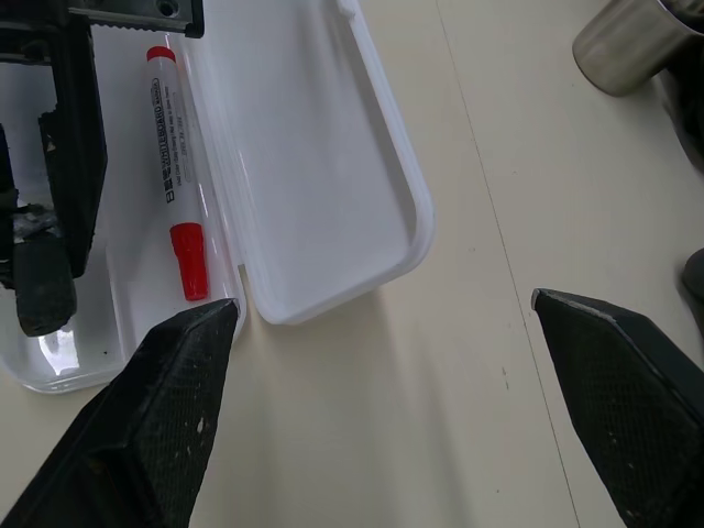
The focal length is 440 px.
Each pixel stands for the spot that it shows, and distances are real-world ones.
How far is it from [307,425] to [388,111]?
13.2cm

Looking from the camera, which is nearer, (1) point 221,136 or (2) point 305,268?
(2) point 305,268

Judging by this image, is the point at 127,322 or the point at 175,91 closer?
the point at 127,322

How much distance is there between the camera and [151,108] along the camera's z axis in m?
0.21

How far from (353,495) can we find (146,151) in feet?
0.59

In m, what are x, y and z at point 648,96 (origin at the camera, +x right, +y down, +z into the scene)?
(0.274, -0.154, 0.391)

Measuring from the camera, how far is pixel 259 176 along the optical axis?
0.18m

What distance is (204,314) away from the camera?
8.5 cm

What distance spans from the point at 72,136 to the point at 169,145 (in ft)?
0.22

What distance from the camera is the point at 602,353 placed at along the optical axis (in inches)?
2.96

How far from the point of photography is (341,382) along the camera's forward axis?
199 millimetres

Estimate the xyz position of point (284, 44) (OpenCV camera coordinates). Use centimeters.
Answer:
(-2.5, -8.6, 16.7)

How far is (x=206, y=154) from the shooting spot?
205 mm

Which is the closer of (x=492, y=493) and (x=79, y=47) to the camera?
(x=79, y=47)

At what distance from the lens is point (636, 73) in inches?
13.84

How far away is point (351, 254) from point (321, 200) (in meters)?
0.03

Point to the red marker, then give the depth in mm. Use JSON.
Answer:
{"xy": [175, 166], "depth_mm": 191}

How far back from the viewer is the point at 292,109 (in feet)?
0.54
